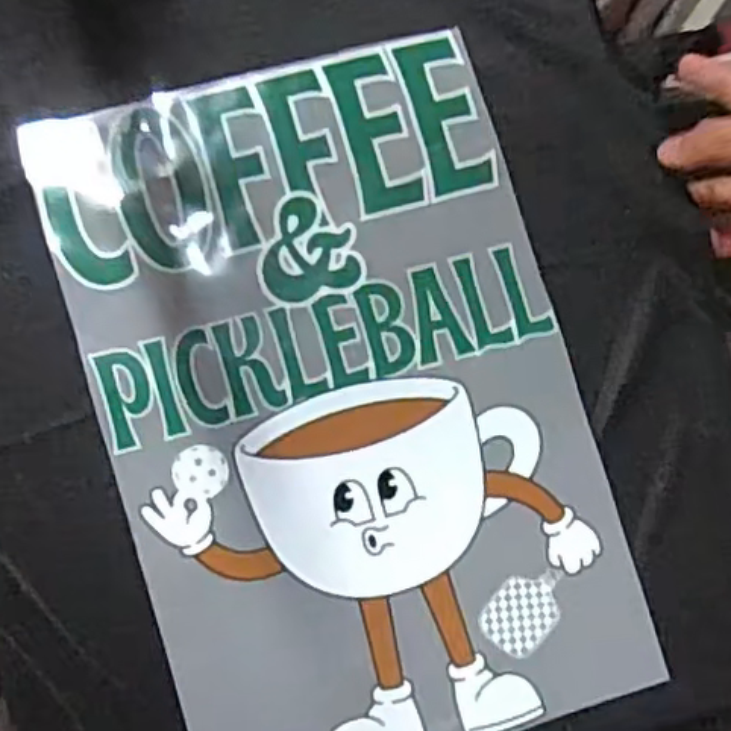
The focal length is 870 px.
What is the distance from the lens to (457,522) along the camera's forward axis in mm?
451

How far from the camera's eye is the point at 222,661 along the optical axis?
434mm

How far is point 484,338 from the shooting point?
0.470m

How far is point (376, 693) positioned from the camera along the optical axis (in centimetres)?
43.2

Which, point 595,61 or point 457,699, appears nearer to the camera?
point 457,699

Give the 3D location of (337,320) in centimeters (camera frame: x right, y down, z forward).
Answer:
(-1.5, -2.3, 47.2)

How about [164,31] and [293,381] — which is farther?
[164,31]

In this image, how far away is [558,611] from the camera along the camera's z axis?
44.2cm

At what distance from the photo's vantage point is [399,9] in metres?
0.513

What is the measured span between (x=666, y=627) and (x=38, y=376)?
0.355 meters

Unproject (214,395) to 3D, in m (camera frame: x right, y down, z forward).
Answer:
(-0.079, 0.017, 0.462)

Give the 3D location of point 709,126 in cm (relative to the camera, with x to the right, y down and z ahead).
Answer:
(17.4, -11.9, 44.5)

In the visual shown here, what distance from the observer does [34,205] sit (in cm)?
48.1

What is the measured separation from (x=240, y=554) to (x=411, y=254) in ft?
0.609

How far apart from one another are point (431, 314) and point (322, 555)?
0.142m

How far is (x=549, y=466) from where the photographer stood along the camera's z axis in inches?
18.02

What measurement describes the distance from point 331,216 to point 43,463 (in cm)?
20.1

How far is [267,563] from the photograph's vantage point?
44.5 centimetres

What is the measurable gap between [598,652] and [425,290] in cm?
21.4

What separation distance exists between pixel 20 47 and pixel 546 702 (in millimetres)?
458
